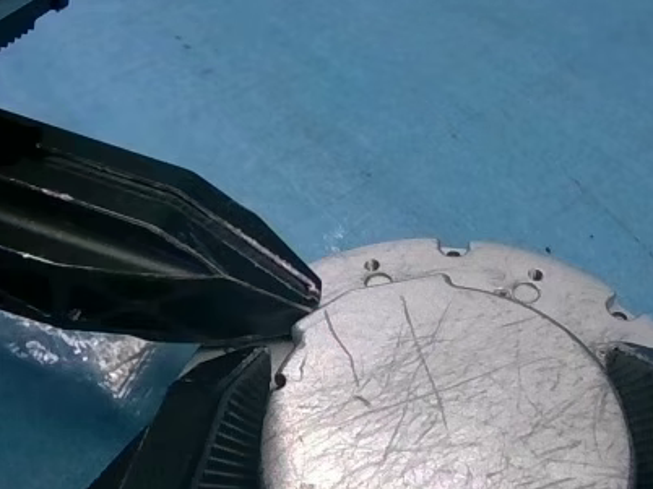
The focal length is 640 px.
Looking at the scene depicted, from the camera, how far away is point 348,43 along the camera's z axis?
0.776 feet

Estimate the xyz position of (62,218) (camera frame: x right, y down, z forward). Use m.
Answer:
(-0.042, -0.004, 0.104)

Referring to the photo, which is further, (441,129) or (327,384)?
(441,129)

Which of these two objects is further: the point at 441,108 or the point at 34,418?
the point at 441,108

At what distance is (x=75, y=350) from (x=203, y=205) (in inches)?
2.75

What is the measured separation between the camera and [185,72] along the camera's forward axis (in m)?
0.230

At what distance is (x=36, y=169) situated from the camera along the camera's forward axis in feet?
0.346

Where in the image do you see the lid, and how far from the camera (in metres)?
(449, 445), 0.089 metres

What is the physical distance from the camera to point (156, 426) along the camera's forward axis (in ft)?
0.257

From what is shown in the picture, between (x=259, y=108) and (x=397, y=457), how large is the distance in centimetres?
15.0

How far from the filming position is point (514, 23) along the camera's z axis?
0.790ft

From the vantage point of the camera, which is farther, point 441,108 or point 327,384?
point 441,108

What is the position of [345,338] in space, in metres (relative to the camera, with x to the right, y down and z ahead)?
(0.003, 0.016, 0.105)

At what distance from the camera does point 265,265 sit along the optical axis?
0.110 m

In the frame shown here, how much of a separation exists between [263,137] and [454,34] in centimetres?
8.5

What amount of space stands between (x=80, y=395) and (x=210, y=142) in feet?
0.294

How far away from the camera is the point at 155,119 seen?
8.43 inches

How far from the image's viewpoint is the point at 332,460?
3.53 inches
